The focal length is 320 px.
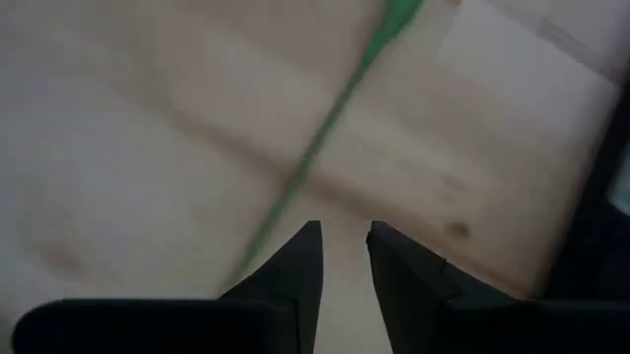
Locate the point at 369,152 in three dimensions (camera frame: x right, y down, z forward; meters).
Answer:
(0.028, -0.014, 0.171)

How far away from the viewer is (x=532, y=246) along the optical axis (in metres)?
0.183

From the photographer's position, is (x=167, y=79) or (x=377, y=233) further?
(x=167, y=79)

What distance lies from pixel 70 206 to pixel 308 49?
0.141 metres

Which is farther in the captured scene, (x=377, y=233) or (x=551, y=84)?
(x=551, y=84)

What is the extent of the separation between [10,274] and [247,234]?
0.362ft

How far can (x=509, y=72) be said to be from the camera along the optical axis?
0.598 feet

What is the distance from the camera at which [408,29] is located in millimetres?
175

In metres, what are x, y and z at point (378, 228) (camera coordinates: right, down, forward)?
(0.018, 0.015, 0.098)

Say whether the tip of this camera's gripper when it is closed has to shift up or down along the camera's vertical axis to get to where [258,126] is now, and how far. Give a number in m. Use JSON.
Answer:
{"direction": "up", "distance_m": 0.045}

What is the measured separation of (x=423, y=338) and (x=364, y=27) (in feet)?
0.514

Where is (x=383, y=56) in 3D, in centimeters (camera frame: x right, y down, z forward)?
(3.5, -6.6, 17.3)

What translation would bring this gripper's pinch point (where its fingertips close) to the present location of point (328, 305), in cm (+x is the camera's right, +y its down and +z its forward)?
(-0.5, 4.8, 5.8)

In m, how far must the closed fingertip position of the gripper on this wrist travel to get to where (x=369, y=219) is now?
0.064

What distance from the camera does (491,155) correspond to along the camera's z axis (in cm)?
18.0

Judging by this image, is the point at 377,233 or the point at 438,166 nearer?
the point at 377,233

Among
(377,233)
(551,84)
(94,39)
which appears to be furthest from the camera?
(551,84)

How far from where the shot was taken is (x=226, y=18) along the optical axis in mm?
163

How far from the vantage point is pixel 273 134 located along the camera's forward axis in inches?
6.48

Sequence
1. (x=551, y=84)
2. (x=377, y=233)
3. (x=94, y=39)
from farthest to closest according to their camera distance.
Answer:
(x=551, y=84), (x=94, y=39), (x=377, y=233)

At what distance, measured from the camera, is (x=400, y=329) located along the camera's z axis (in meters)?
0.078

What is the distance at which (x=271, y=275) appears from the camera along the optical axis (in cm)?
6.5

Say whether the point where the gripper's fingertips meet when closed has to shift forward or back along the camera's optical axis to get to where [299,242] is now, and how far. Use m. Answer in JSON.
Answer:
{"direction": "back", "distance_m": 0.025}

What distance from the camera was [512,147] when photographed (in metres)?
0.182

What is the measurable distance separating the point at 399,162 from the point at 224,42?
0.362 feet

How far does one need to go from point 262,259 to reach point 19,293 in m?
0.113
